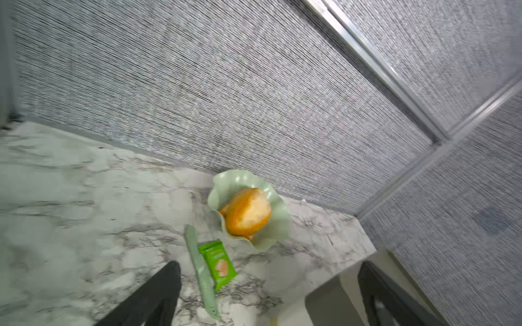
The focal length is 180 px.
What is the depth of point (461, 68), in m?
0.558
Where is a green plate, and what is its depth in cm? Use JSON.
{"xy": [232, 180], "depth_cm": 49.7}
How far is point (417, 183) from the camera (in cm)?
76.5
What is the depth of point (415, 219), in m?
0.734
